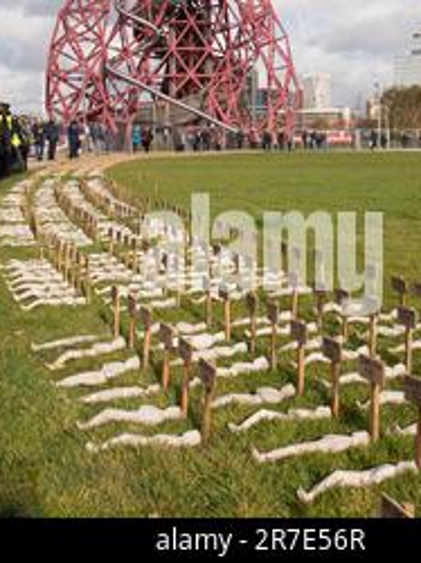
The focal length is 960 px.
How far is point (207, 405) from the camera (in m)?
3.957
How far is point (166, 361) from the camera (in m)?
4.660
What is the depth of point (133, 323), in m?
5.691
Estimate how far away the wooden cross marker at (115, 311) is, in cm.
604.1
